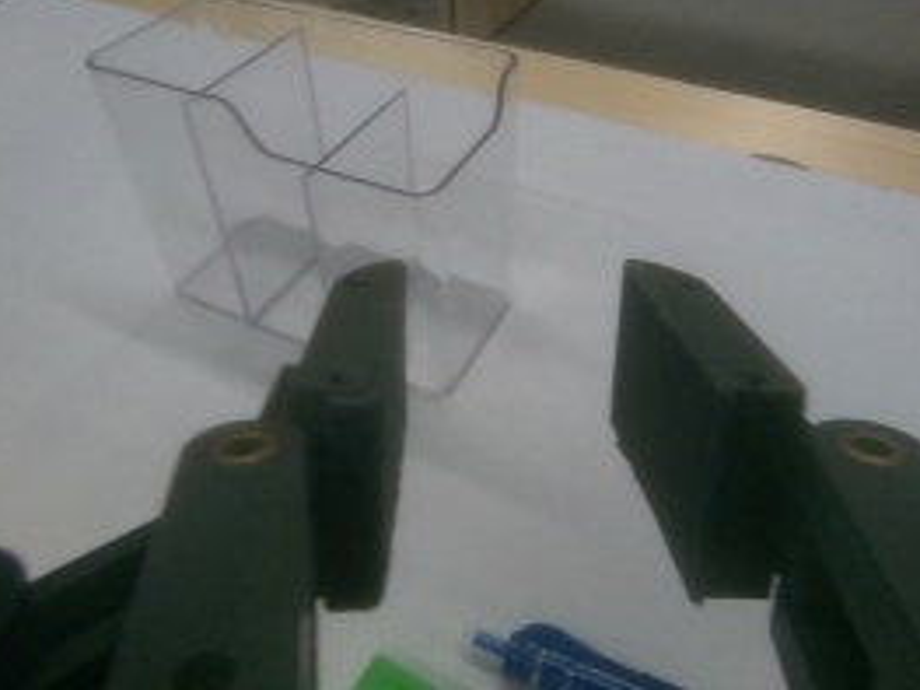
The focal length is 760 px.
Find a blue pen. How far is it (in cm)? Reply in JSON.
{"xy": [543, 656], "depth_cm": 18.8}
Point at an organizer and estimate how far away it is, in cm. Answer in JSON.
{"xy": [316, 127], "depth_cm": 28.8}
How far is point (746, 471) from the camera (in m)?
0.07
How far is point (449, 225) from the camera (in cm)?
22.7
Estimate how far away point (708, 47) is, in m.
1.90
